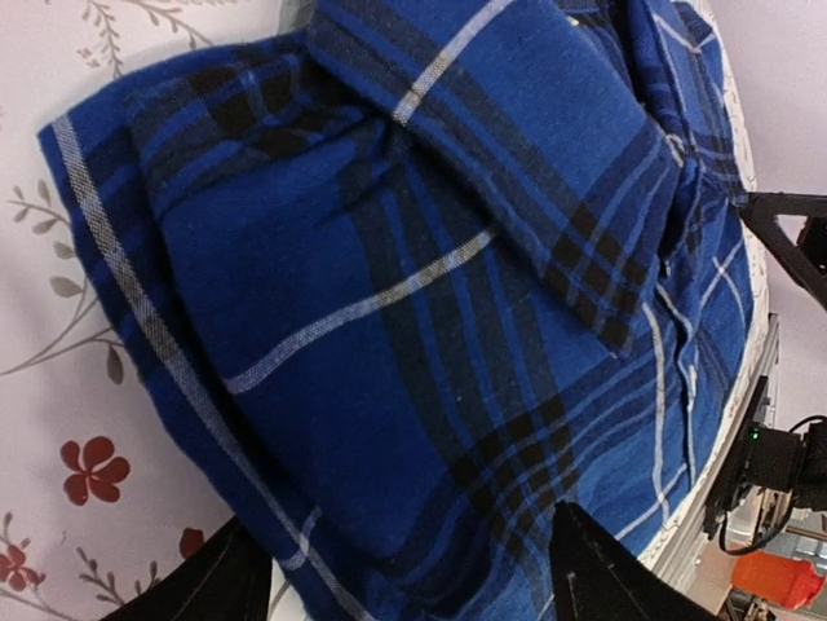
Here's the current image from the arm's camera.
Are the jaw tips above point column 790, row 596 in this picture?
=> Yes.
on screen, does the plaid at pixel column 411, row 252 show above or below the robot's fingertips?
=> The plaid at pixel column 411, row 252 appears above the robot's fingertips in the image.
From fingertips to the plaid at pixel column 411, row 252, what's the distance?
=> It's 63 mm.
